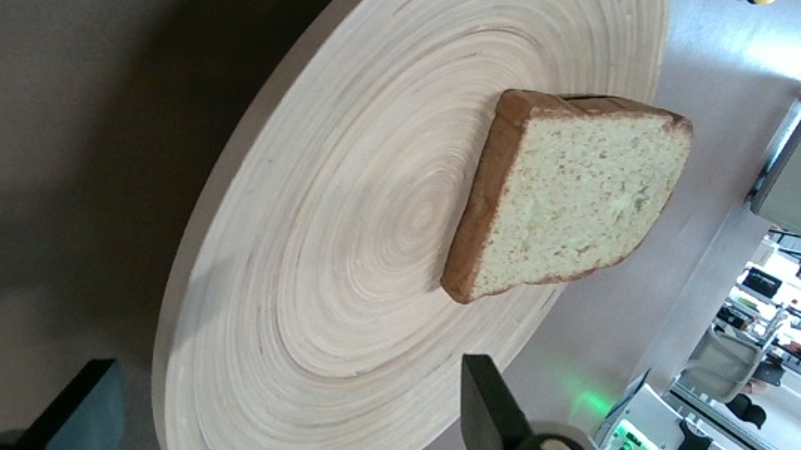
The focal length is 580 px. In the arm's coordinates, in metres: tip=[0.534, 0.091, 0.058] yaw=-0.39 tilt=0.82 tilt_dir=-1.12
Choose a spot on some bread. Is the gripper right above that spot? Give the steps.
Bread: at (578, 174)
Spot straight below the gripper: (233, 298)
Error right in the image: about 0.193 m
Error up in the image: about -0.034 m (measured in the arm's xy plane; from this camera angle, the point appears above the landing spot)
Image right, in the arm's axes = (cos(yaw), sin(yaw)) = (cos(-0.39), sin(-0.39)) = (0.925, -0.380)
Image up, in the arm's axes = (-sin(yaw), cos(yaw)) = (0.380, 0.925)
Move = error right * image right + error up * image up = 0.193 * (0.925, -0.380) + (-0.034) * (0.380, 0.925) = (0.166, -0.105) m
Goal = tip + move = (0.534, 0.091) + (0.166, -0.105) = (0.700, -0.014) m
Length of the move = sqrt(0.166^2 + (-0.105)^2) = 0.196 m
Lined up (within 0.02 m)? 0.196 >= 0.02, so no
